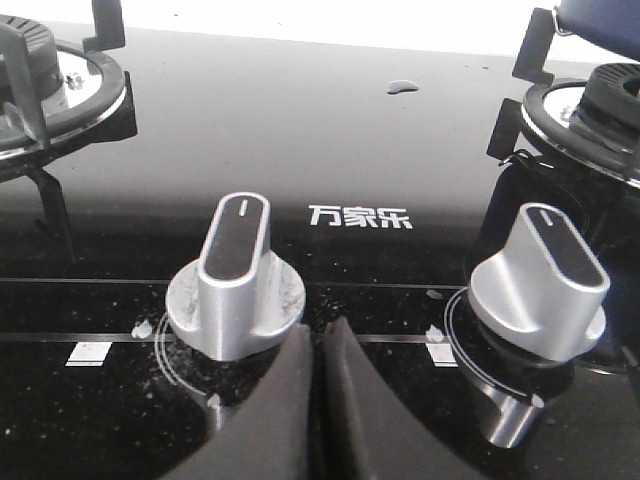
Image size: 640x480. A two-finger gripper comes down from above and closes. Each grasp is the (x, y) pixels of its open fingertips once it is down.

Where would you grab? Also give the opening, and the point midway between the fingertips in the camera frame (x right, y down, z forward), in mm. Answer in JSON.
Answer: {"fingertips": [[133, 320], [335, 305]], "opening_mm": 63, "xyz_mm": [-26, 30, 158]}

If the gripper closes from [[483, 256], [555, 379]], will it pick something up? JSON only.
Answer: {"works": true}

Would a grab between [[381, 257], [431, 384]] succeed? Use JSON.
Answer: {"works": false, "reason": "misses"}

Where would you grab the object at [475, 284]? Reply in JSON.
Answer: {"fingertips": [[477, 249], [587, 392]]}

